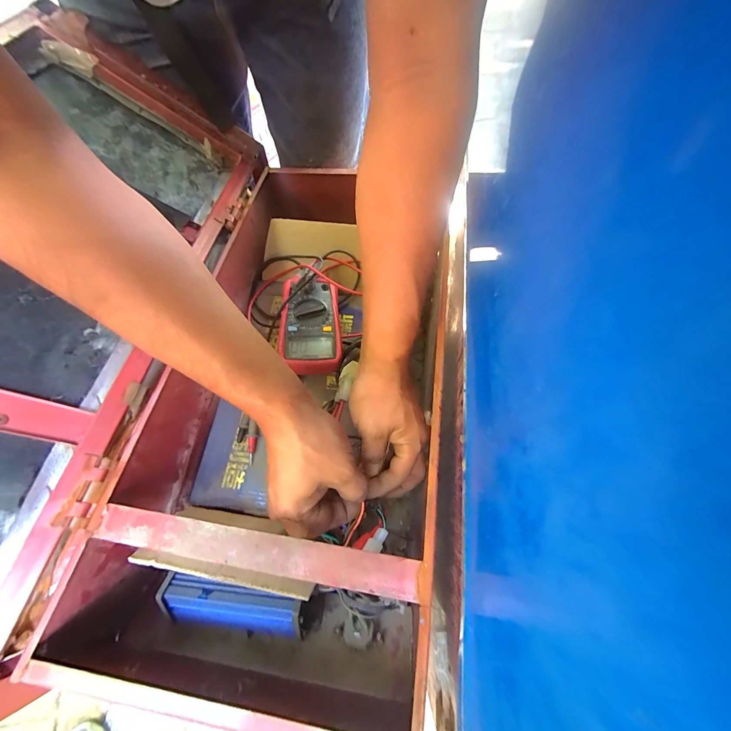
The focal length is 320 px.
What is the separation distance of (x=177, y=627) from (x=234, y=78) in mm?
645

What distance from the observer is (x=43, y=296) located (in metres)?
0.303

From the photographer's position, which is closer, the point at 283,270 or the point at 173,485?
the point at 173,485

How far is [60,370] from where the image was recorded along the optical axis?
289mm

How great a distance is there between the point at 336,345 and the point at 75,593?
314mm

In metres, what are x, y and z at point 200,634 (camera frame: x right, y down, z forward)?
(-0.154, 0.251, 0.301)

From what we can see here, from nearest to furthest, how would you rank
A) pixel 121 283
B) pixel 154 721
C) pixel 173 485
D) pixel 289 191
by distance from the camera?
pixel 121 283, pixel 173 485, pixel 289 191, pixel 154 721

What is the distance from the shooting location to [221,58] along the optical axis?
1.351ft

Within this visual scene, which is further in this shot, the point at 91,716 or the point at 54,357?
the point at 91,716

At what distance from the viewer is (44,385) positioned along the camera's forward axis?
0.280 m

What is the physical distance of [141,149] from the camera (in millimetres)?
406

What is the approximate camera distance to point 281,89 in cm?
42.1

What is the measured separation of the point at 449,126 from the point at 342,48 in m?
0.265

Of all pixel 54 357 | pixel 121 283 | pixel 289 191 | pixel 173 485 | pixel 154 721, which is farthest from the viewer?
pixel 154 721

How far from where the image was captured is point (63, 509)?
9.80 inches

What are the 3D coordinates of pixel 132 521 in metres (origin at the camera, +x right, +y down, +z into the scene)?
(-0.186, 0.124, 0.257)

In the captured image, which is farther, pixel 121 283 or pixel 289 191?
pixel 289 191

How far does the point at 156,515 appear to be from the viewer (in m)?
0.257

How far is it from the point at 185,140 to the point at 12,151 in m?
0.322

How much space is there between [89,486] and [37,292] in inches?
7.49

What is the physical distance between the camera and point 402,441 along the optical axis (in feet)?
0.994

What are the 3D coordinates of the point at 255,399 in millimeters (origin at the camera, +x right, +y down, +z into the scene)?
(-83, 26, 242)

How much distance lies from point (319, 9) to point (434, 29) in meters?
0.259
